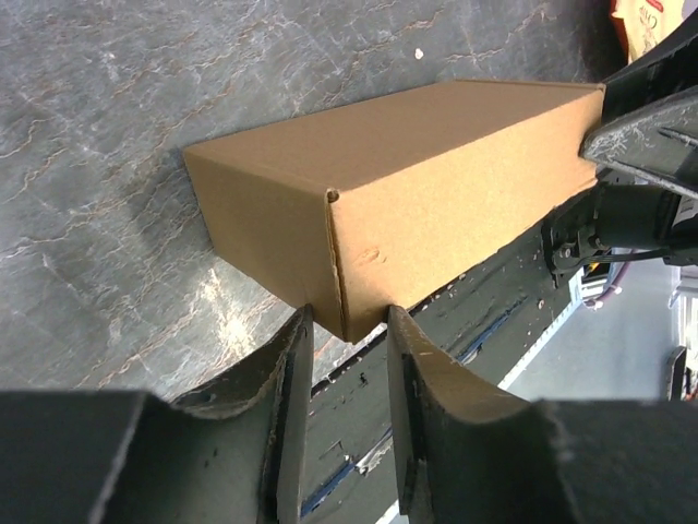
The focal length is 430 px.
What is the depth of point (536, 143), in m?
0.180
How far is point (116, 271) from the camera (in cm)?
17.1
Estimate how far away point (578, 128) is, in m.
0.204
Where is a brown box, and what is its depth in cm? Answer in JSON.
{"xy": [352, 207], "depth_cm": 11.9}
